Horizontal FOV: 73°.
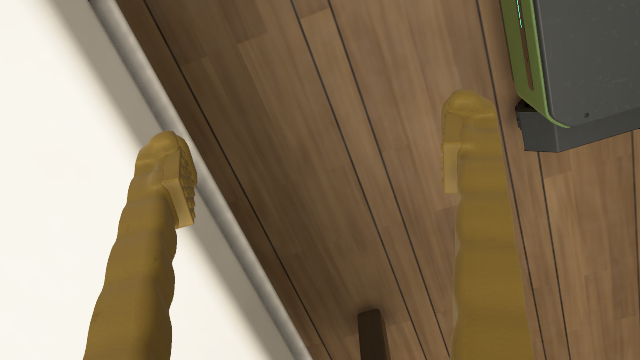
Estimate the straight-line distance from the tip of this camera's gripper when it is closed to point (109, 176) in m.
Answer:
0.13

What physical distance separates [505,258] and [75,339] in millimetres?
306

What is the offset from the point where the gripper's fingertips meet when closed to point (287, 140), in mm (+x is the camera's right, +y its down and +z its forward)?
(-74, -77, 853)

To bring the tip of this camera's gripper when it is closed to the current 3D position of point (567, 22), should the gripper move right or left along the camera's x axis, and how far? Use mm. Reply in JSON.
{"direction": "right", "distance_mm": 384}

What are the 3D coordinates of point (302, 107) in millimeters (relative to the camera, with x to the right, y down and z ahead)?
(-40, -164, 988)

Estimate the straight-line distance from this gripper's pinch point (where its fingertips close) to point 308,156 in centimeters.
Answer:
87.3

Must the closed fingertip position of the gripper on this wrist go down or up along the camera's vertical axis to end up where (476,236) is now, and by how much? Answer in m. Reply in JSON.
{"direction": "down", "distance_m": 0.028}

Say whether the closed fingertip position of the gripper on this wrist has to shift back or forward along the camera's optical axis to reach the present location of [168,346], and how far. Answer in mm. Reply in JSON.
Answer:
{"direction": "back", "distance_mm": 80}

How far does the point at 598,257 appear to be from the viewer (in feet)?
3.86

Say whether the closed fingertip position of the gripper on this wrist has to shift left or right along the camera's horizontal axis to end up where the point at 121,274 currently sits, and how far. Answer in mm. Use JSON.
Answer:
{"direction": "left", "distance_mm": 43}

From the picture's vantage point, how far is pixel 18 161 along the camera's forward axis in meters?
0.23

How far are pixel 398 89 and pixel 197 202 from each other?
76.0cm

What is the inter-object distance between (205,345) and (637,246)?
126.1 cm

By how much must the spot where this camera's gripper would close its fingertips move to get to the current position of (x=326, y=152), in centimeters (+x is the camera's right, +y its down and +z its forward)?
(1.8, -4.9, 86.7)

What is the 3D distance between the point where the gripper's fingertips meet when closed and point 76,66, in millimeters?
129

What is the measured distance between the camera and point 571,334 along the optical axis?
1.31 m

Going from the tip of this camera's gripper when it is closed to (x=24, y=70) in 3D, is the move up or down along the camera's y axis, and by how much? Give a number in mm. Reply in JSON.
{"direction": "up", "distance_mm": 37}

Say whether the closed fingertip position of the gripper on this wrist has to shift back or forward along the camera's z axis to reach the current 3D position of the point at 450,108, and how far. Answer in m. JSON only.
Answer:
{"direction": "back", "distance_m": 0.022}

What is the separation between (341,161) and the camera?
1.05 m

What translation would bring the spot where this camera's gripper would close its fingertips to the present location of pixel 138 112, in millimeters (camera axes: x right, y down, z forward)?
(-100, -22, 74)
